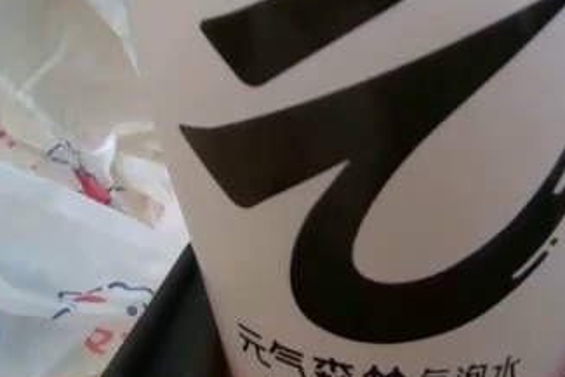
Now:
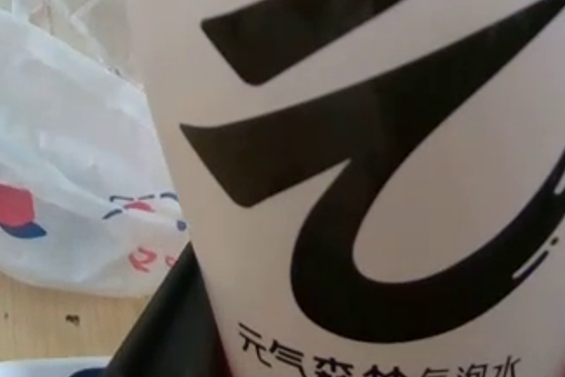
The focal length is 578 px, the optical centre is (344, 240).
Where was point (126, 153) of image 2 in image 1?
[70, 253]
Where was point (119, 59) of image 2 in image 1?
[68, 129]
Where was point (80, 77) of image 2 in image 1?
[18, 189]
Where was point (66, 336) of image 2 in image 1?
out of view
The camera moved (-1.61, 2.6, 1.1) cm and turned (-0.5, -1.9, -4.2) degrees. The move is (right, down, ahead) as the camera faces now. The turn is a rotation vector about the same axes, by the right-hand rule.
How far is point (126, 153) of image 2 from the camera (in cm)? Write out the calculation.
In image 1: (70, 253)
Lens distortion: small
Without the rotation = (70, 253) rotated by (0.5, 1.9, 4.2) degrees = (93, 229)
Parallax in y = 229 - 153 = 76 px
Pixels from centre = 229 - 240 = -11 px
Depth = (focal length * move down - pixels from centre * move ahead) / parallax = (578 * 2.6 - (-11) * 1.1) / 76 = (1502.8 - (-12.1)) / 76 = 1514.9 / 76 = 19.9 cm
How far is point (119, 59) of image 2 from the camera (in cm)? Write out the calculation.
In image 1: (68, 129)
Lens distortion: small
Without the rotation = (68, 129) rotated by (0.5, 1.9, 4.2) degrees = (100, 106)
Parallax in y = 106 - 59 = 47 px
Pixels from centre = 106 - 240 = -134 px
Depth = (focal length * move down - pixels from centre * move ahead) / parallax = (578 * 2.6 - (-134) * 1.1) / 47 = (1502.8 - (-147.4)) / 47 = 1650.2 / 47 = 35.1 cm
